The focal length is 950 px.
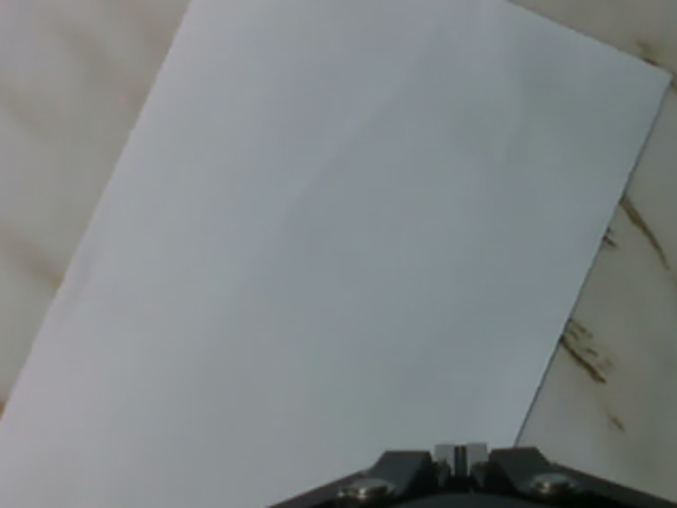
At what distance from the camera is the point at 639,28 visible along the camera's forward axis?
0.40 m

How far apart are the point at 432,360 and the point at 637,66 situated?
0.16m

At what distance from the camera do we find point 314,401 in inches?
16.98

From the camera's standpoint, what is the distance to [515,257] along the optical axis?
414mm

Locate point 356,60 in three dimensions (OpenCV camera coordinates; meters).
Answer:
(0.008, -0.085, 0.420)

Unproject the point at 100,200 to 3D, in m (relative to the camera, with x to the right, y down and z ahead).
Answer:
(-0.103, -0.024, 0.441)

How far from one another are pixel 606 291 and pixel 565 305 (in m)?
0.02

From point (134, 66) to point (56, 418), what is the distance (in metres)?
0.16

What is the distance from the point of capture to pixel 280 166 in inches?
16.84

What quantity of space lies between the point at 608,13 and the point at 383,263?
148 mm

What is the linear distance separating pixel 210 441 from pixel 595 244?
19.0 centimetres

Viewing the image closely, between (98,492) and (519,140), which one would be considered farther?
(98,492)

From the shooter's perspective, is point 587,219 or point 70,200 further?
point 70,200

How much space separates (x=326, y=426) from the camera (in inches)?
16.97

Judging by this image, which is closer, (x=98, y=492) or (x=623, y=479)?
(x=623, y=479)

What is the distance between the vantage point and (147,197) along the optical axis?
438 mm

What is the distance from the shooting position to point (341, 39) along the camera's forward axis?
1.381 ft

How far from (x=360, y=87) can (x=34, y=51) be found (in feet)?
0.47

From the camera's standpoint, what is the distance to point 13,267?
17.69 inches

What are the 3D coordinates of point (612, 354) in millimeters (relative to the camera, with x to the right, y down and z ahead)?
(120, 45, 411)

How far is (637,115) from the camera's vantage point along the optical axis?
0.40 metres
